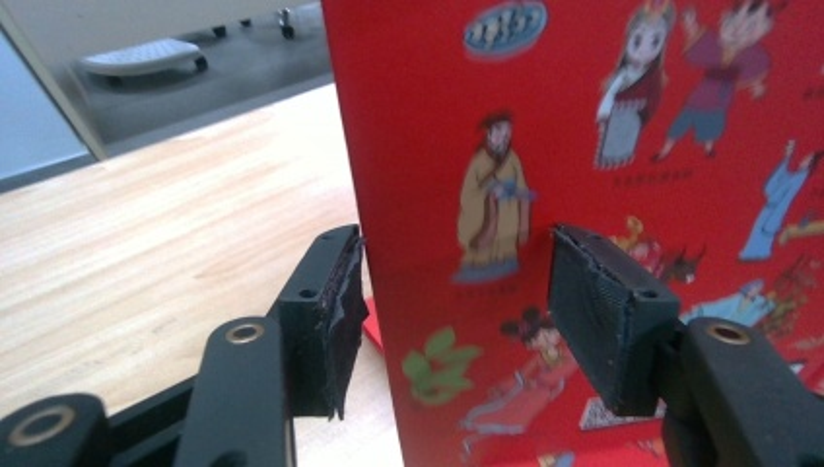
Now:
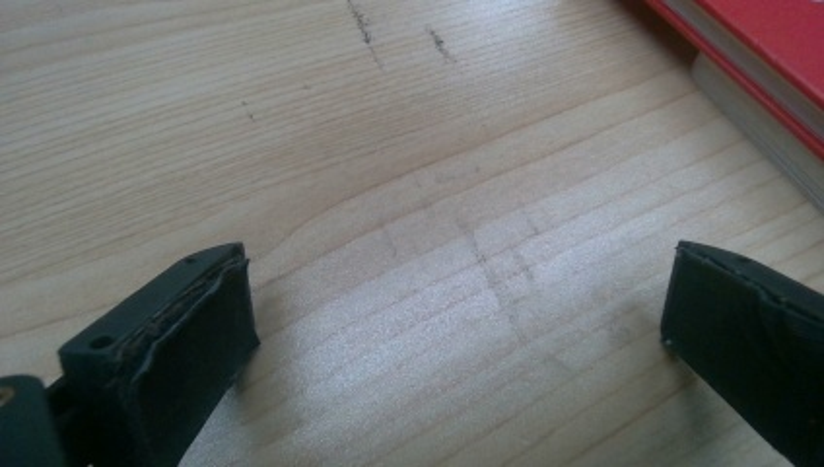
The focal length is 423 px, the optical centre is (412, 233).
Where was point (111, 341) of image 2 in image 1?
on the gripper
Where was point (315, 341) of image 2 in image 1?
out of view
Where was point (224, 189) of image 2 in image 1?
out of view
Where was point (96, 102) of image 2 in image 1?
out of view
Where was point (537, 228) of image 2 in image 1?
out of view
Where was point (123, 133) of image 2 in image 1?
out of view
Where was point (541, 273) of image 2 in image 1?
out of view
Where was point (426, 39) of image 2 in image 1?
hidden
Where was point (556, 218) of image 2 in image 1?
out of view
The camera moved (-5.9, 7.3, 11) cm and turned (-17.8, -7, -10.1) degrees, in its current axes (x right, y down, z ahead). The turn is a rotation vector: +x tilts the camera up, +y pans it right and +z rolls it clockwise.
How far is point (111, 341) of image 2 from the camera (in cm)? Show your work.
Same point in image 1: it moves with the camera, so can't triangulate
Estimated depth ≈ 5.6 cm
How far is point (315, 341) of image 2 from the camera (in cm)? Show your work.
Same point in image 1: out of view, so can't triangulate
Estimated depth ≈ 9.8 cm
